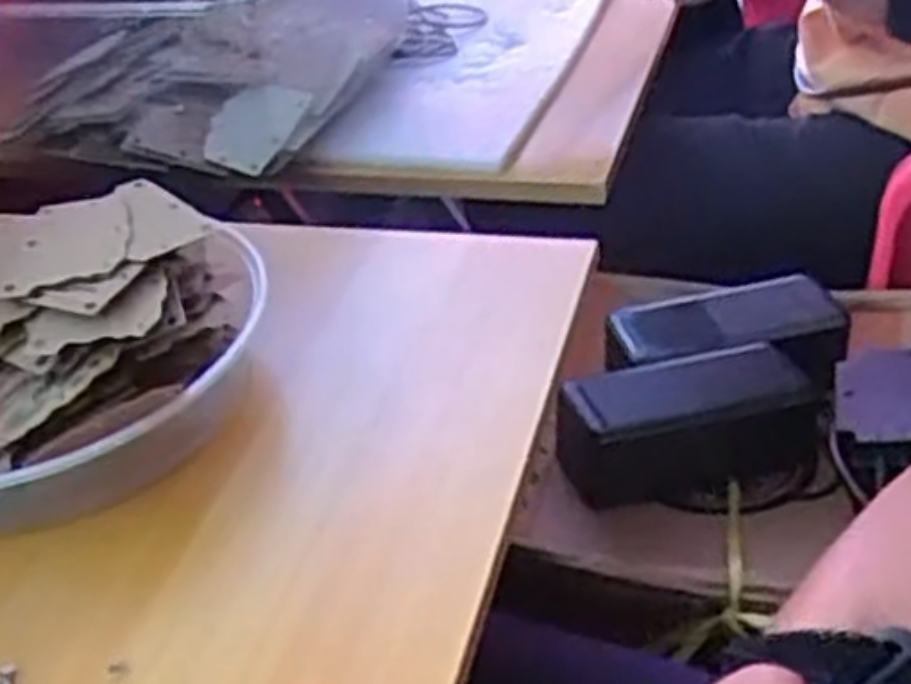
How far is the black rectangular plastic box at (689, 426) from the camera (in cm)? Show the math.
Edges: (556, 451), (821, 402)
Real span ≈ 14.7 cm
Span in the image = √((821 − 556)² + (451 − 402)²) = 269 px
Focal length ≈ 1170 px
Distance from the camera = focal length × real span / span in the image = 1170 × 14.7 / 269 = 63.9 cm
